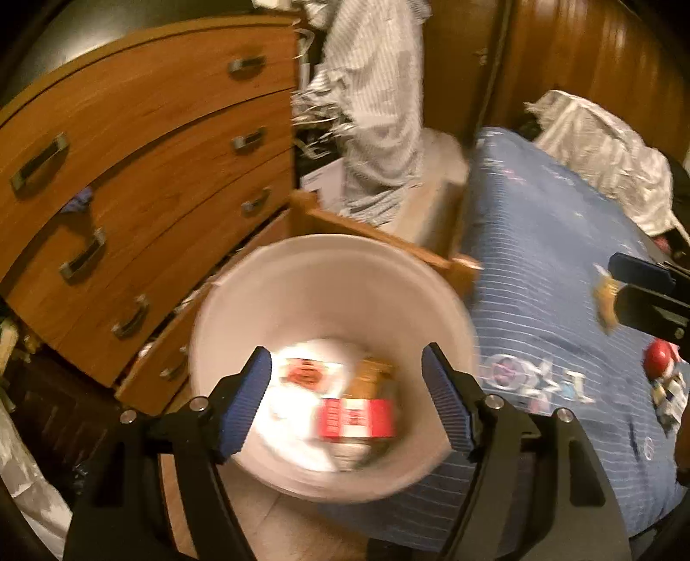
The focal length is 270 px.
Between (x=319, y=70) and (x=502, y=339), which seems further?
(x=319, y=70)

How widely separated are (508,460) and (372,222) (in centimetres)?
106.6

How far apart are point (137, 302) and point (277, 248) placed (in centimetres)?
37.0

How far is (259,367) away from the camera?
93 millimetres

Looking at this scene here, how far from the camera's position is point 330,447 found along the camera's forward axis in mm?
273

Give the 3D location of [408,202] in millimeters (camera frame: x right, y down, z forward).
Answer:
(291, -414, 1229)

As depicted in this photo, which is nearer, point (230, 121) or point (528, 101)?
point (230, 121)

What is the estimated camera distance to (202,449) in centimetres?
4.9

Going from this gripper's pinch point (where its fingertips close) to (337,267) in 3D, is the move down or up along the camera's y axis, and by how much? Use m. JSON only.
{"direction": "up", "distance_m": 0.055}

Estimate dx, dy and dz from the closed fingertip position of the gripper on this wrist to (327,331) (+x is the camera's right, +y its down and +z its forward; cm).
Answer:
(-2.9, 2.5, 22.0)

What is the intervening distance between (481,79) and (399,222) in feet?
5.891

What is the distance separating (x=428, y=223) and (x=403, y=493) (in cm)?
111.5

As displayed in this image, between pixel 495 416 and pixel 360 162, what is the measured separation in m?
0.990

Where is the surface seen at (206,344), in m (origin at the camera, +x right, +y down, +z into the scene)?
(-0.112, 0.046, 0.183)

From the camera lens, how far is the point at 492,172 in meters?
0.521

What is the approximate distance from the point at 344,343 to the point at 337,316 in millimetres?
56

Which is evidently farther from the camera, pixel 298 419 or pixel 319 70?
pixel 319 70

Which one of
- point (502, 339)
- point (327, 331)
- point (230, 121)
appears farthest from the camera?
point (230, 121)

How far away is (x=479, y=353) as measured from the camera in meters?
0.232

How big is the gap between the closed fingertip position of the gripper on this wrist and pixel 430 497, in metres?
0.158

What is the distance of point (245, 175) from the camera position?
54.0cm

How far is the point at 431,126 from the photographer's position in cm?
205.5

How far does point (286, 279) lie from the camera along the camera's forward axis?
0.276 m

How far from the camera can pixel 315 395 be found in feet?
1.028

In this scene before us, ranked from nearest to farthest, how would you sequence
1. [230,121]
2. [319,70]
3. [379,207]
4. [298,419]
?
[298,419] < [230,121] < [319,70] < [379,207]

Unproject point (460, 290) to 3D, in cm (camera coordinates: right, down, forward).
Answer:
(12.0, 0.4, 26.6)

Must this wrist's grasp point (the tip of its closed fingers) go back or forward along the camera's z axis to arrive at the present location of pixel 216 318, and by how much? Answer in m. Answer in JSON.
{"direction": "forward", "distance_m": 0.073}
